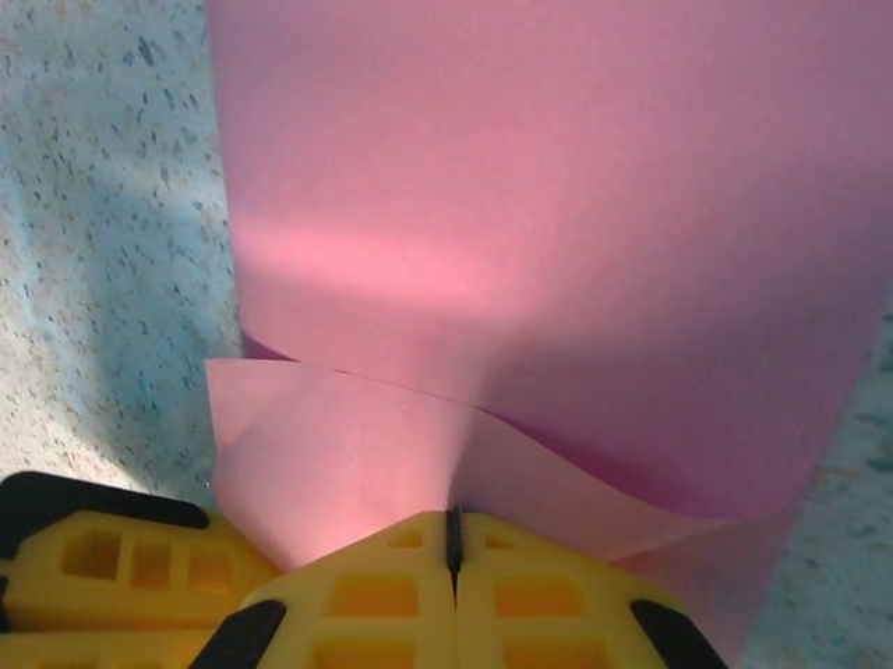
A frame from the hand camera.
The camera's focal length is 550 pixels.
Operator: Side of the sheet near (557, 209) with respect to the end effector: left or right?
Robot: That's right.
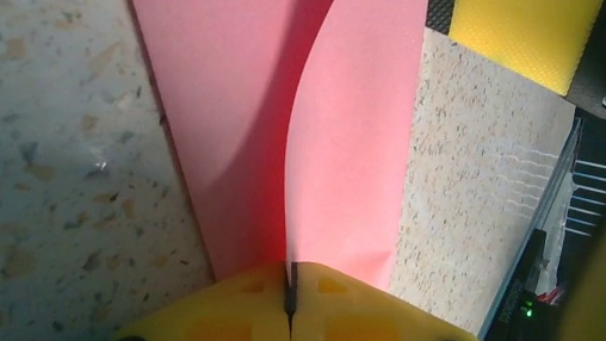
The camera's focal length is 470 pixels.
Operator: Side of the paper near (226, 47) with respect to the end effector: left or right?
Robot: That's left.
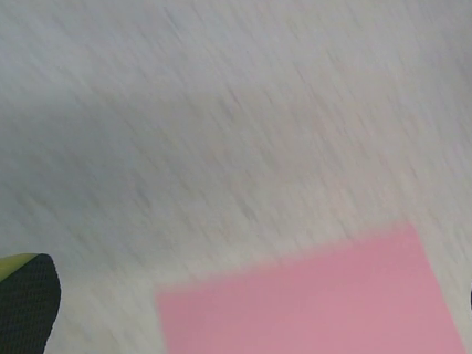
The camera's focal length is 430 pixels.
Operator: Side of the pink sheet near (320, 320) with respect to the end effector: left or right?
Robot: That's right.
